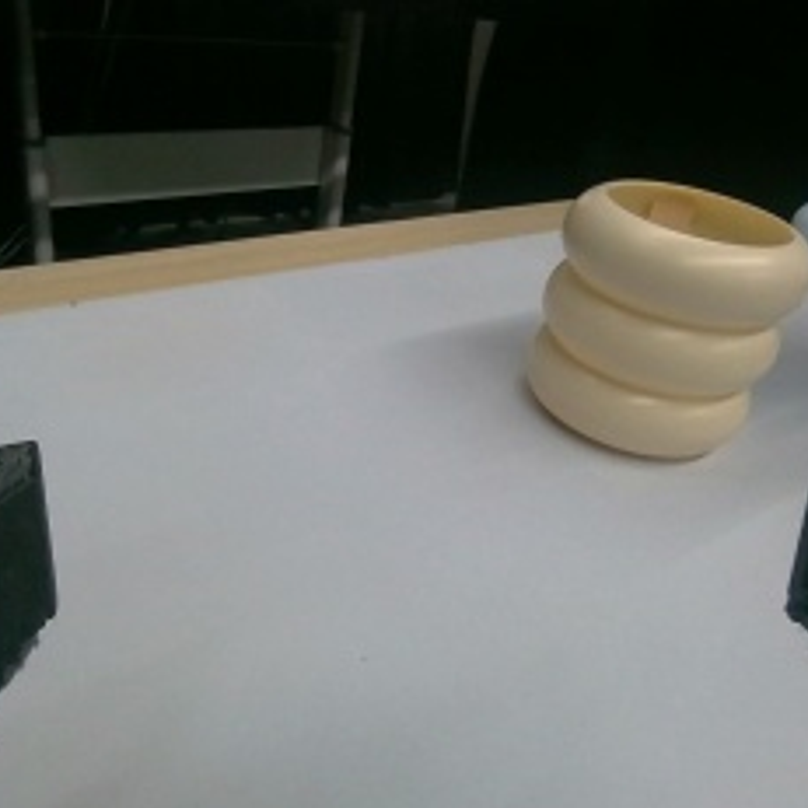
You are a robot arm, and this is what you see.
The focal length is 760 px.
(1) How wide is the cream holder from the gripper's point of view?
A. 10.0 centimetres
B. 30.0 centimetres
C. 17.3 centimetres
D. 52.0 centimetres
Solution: A.
